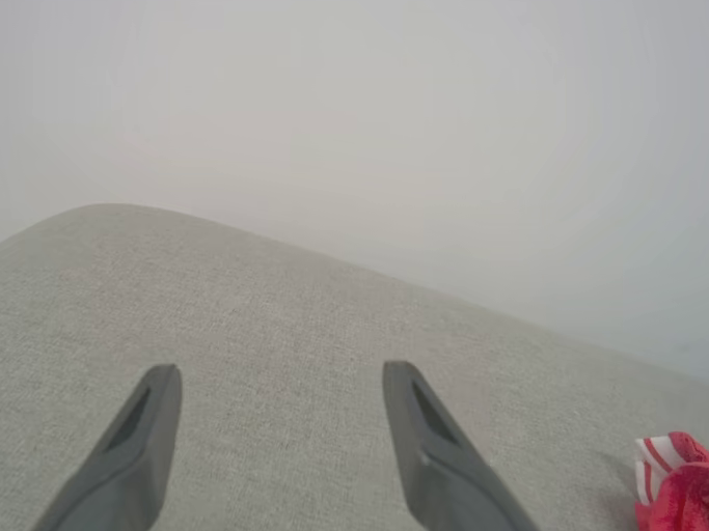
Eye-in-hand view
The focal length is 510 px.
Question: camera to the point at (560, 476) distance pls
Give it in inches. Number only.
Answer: 11.9

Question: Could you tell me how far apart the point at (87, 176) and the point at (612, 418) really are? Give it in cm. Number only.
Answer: 75.6

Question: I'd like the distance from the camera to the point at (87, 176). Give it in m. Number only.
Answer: 0.762

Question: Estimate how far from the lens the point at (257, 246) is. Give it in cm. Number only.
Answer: 48.9

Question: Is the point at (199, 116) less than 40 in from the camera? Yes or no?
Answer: Yes.

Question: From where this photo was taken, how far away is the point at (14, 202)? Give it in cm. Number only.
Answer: 79.8

